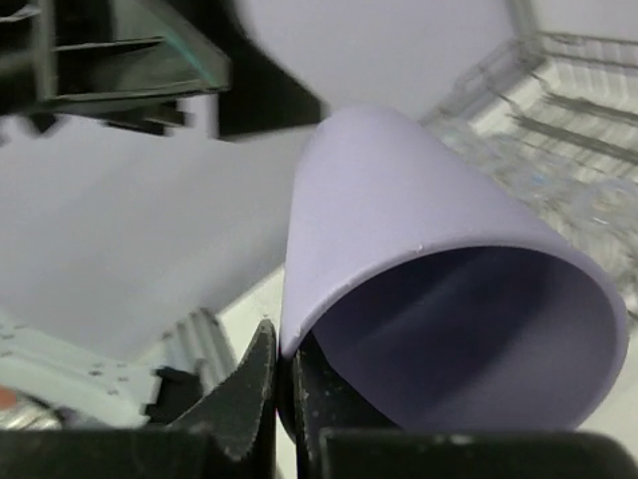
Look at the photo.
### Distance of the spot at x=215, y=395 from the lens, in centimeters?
It's roughly 9 cm from the lens.

